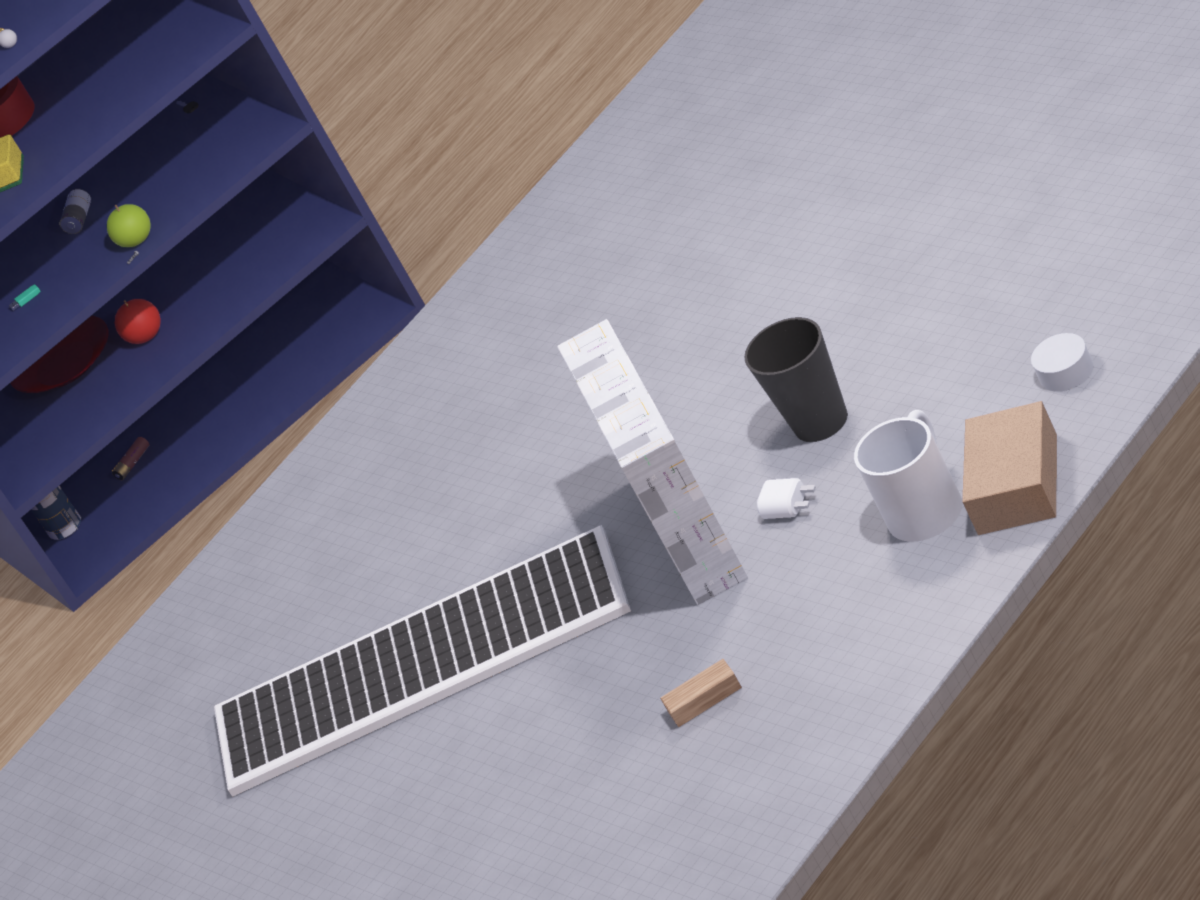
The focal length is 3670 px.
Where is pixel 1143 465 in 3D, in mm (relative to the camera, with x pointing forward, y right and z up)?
(4515, 669, -19)

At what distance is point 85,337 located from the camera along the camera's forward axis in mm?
5319

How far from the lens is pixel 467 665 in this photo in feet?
11.733

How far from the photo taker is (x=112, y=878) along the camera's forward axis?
11.766ft

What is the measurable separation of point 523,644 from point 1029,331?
589 mm

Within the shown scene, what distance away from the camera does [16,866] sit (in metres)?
3.659

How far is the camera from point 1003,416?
11.404 ft

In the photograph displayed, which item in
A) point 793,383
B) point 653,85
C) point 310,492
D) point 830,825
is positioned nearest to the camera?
point 830,825

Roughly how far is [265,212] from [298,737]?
1898 millimetres

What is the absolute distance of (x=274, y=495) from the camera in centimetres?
393.9

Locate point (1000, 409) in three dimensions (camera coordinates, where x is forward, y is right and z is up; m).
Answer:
(3.559, 0.389, 0.039)

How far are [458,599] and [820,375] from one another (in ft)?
1.402

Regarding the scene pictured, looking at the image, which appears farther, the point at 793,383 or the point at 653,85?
the point at 653,85

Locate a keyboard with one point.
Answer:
[419,660]

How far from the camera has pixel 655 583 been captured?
11.741 feet

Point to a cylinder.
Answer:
(1062, 362)

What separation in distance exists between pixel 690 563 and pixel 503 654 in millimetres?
214

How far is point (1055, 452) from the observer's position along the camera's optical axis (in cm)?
347.3

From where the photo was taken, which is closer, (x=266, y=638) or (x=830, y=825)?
(x=830, y=825)
